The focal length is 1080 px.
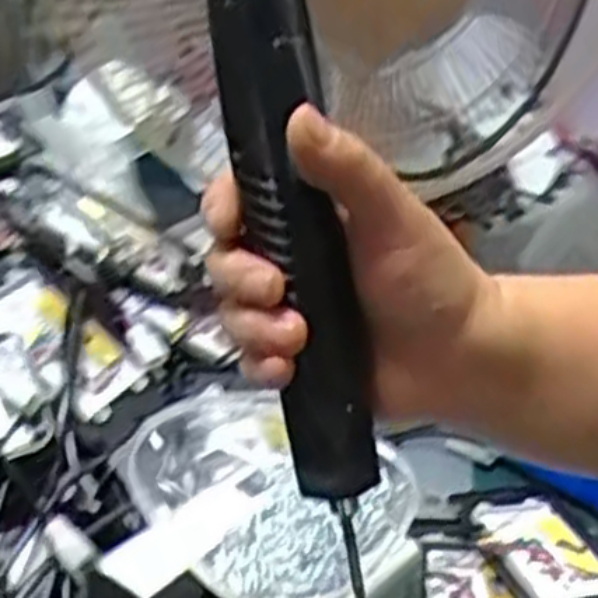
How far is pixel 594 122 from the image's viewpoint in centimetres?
109.7

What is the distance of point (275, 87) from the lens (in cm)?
39.8

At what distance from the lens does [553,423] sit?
16.59 inches

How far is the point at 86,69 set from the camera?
3.499 ft

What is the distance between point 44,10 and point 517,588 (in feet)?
2.726

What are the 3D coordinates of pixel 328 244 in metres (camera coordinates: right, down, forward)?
(0.011, -0.020, 0.405)

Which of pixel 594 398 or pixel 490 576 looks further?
pixel 490 576

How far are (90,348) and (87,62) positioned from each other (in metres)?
0.434

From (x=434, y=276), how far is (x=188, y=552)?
0.738 feet

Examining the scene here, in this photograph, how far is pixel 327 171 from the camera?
0.386 metres

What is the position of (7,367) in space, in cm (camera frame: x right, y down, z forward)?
(-18.5, 4.4, 69.4)

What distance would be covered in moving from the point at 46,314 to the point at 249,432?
15.9 cm

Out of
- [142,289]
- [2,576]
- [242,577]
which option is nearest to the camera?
[242,577]

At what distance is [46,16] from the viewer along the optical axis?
3.942 feet

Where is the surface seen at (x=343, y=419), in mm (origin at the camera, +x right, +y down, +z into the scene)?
(17, 46, 407)

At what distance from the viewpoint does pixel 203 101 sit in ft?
3.647

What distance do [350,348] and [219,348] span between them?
1.421 feet

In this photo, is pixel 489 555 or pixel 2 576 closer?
pixel 2 576

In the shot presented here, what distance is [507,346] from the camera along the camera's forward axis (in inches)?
16.34

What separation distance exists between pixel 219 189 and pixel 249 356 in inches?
2.50

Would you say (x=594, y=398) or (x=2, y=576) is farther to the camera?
(x=2, y=576)

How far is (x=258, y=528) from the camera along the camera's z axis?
0.551m

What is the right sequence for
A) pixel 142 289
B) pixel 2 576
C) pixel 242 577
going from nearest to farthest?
pixel 242 577 < pixel 2 576 < pixel 142 289
